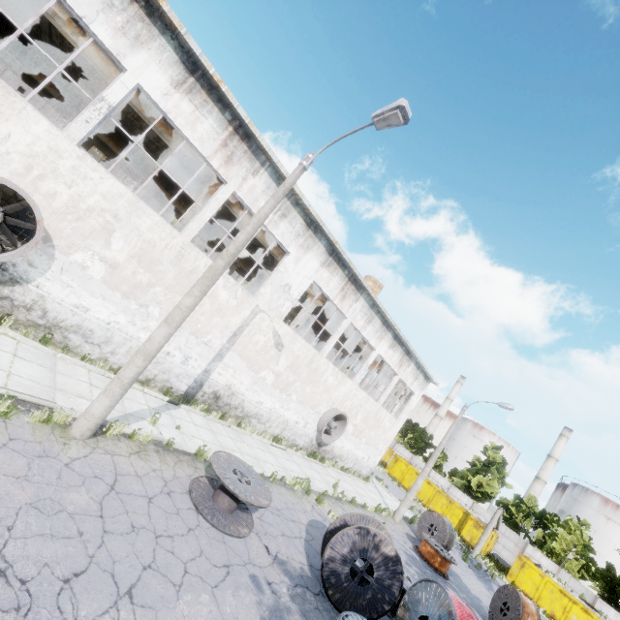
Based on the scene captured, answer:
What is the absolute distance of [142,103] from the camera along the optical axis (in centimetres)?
1176

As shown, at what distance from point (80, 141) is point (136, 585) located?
1085 centimetres

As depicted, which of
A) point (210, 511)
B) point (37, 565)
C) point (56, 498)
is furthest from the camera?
point (210, 511)

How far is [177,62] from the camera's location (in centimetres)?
968

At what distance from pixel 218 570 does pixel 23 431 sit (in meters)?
4.75

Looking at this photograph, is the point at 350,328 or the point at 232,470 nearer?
the point at 232,470

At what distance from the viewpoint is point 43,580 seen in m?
4.10

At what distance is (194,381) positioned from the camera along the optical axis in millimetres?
13344

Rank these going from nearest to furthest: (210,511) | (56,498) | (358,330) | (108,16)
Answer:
(56,498)
(210,511)
(108,16)
(358,330)

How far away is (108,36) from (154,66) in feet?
3.90

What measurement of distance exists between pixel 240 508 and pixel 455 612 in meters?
5.68

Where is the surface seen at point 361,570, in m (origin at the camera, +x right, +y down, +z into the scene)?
(1.32, 6.63, 7.90)

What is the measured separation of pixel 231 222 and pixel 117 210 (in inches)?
629

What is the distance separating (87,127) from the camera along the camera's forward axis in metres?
8.89

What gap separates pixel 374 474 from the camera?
31.2 m

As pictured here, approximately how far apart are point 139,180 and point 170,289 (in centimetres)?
1891

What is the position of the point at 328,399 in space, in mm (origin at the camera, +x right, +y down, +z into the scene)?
(1171, 5555, 19219)

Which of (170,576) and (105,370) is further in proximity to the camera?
(105,370)

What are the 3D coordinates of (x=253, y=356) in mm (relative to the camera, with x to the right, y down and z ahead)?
(-2705, 2196, 14797)

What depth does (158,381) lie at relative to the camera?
12.4 metres

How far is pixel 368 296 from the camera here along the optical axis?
18.5m

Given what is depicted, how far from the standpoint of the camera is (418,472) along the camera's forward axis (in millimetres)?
36000

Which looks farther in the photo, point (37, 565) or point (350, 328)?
point (350, 328)
